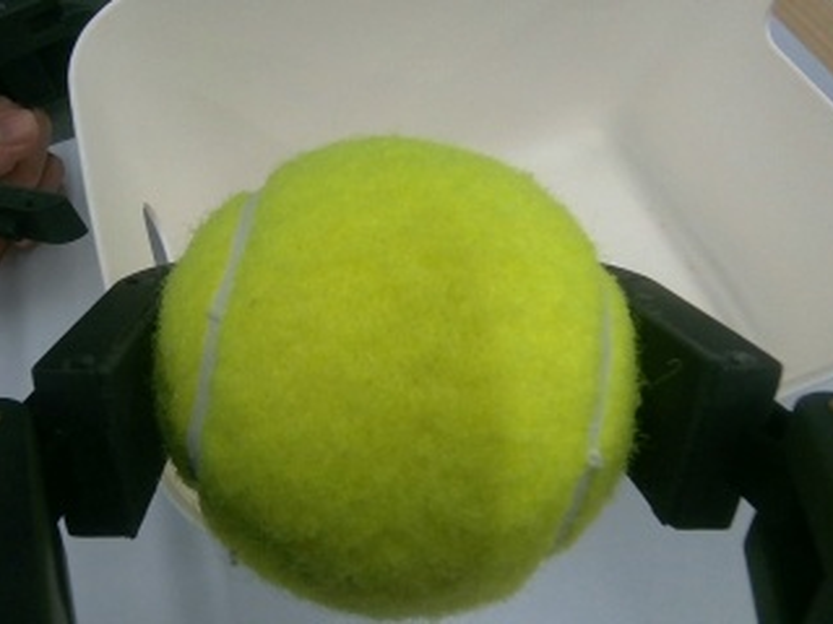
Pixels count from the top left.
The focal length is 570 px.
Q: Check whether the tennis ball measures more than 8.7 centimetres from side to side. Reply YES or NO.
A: NO.
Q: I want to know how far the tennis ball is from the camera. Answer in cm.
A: 6.3 centimetres.
